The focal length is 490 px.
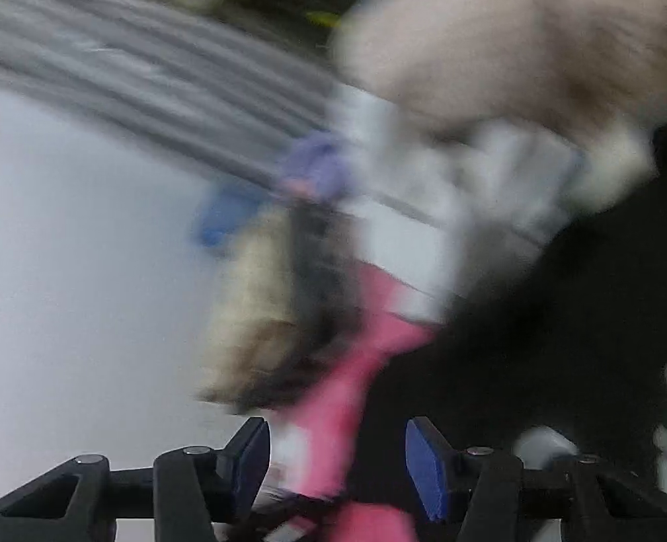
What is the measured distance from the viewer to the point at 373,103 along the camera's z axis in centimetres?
42.0

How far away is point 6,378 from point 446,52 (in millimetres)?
1385

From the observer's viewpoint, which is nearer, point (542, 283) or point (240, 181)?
point (542, 283)

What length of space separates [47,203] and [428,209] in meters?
1.597

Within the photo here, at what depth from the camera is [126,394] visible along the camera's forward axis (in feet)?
4.432

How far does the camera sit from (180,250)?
1.750 metres

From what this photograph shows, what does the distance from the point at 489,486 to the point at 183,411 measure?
1467 mm

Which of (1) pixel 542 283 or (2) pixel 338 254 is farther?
(2) pixel 338 254

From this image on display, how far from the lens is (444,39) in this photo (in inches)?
14.03

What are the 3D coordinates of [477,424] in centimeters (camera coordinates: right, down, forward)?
(10.5, 11.0, 33.7)

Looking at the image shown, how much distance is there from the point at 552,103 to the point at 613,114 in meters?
0.052

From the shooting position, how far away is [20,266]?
1.375m

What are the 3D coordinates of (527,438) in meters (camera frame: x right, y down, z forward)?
(0.126, 0.107, 0.291)

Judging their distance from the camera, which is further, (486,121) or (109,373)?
(109,373)

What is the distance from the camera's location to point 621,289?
26.8 cm

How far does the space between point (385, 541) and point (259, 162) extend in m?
1.525

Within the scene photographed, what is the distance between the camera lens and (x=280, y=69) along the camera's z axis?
1529mm

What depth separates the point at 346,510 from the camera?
467 millimetres

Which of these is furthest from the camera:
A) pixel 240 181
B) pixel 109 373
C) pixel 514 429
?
pixel 240 181

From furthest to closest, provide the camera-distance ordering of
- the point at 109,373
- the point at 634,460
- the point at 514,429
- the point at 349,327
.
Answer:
the point at 109,373
the point at 349,327
the point at 514,429
the point at 634,460

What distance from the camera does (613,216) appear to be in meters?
0.297

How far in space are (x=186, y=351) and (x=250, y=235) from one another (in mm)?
889

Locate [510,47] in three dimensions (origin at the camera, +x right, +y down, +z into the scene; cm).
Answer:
(12.5, -16.2, 31.4)
